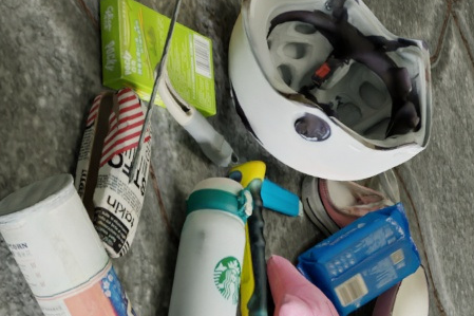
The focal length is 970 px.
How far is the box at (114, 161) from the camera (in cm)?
86.2
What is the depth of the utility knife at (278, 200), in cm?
112.4
